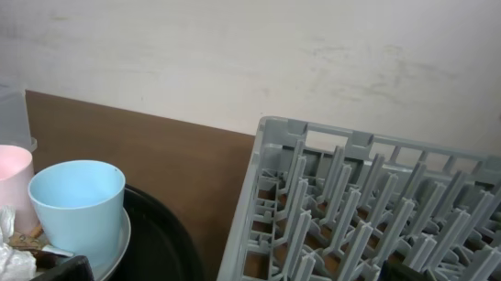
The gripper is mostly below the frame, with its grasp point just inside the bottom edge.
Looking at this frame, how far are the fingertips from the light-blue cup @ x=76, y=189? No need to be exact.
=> 252 millimeters
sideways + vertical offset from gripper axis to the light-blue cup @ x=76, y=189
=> 157 millimeters to the left, 73 millimeters down
